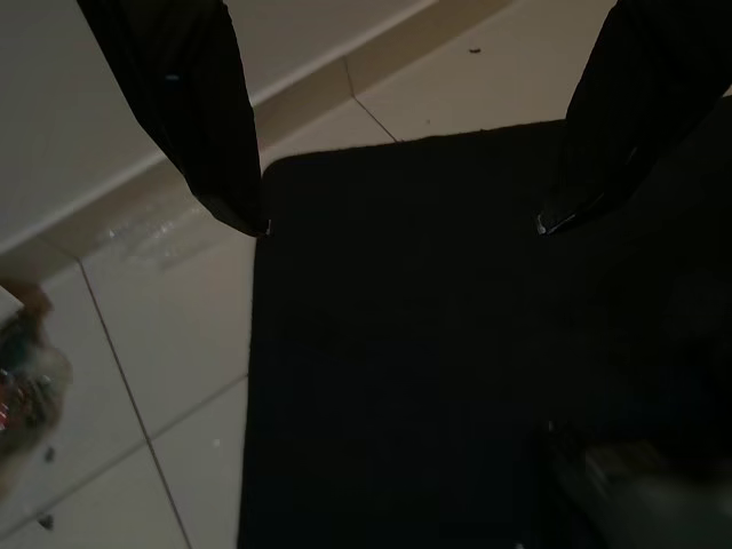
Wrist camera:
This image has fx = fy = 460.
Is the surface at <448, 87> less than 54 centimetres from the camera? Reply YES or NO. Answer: NO
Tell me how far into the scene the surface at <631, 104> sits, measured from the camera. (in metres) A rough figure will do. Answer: 0.07 metres
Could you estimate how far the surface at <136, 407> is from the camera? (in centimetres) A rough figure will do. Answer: 67 centimetres
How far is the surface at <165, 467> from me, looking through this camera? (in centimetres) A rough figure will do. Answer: 62 centimetres
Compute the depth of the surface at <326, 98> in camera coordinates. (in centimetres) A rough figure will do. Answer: 84 centimetres
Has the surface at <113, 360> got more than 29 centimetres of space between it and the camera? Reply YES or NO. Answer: YES
